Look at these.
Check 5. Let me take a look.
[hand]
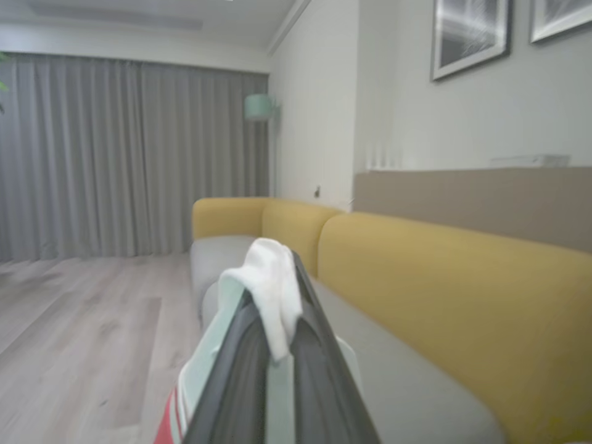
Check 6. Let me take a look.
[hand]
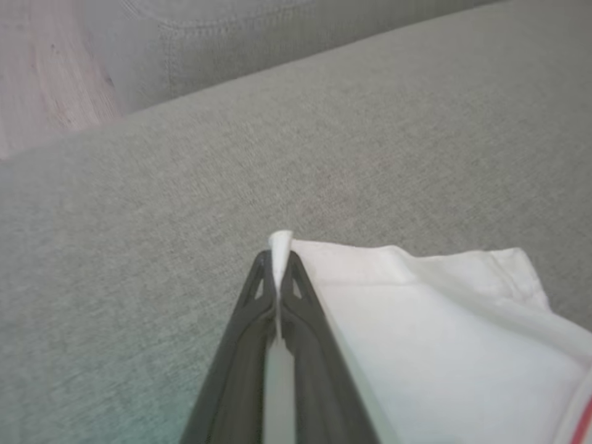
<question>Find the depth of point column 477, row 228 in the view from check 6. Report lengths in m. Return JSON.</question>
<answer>{"estimate_m": 0.14}</answer>
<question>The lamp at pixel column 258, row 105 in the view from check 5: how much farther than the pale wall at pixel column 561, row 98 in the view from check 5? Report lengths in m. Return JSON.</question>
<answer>{"estimate_m": 1.88}</answer>
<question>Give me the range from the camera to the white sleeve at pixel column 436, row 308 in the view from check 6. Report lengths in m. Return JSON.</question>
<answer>{"estimate_m": 0.12}</answer>
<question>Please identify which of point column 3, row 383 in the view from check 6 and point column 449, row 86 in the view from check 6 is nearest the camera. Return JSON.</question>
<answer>{"estimate": "point column 3, row 383 in the view from check 6"}</answer>
